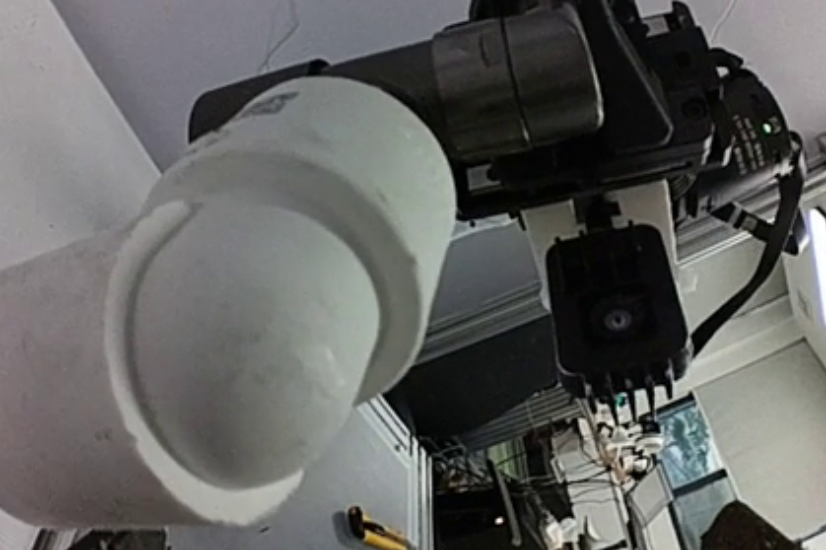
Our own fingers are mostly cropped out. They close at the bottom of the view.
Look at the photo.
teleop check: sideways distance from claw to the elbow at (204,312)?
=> 0.019m to the left
